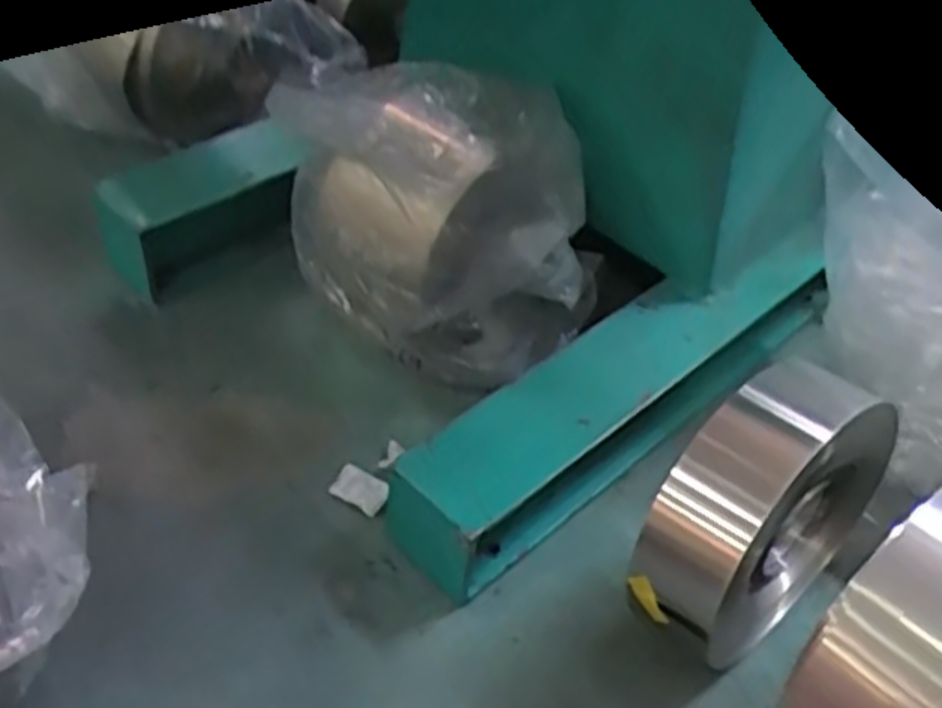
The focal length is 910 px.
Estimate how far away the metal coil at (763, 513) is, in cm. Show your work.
Opposite edges: (895, 407), (704, 660)
Actual size ~ 25.6 cm
Size in pixels = sqrt((895 - 704)**2 + (660 - 407)**2) = 317 px
Distance from the camera = focal length * actual size / size in pixels = 910 * 25.6 / 317 = 73.5 cm
